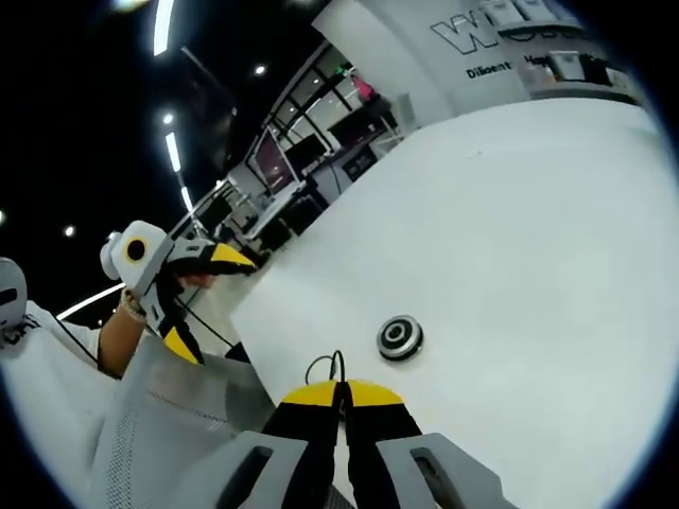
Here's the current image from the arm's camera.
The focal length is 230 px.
Need depth of the surface at (303,329) from the camera.
Answer: Around 0.312m.
Camera distance of the surface at (181,155)?
Answer: Around 2.751m.
Does the camera see the surface at (466,441) at a greater distance than the surface at (262,157)?
Answer: No.
What margin of depth does the surface at (166,162) have over the surface at (525,293)?
Answer: Around 2.340m.
How far off is the surface at (265,246) from whoever took this picture?
Answer: Around 3.481m.
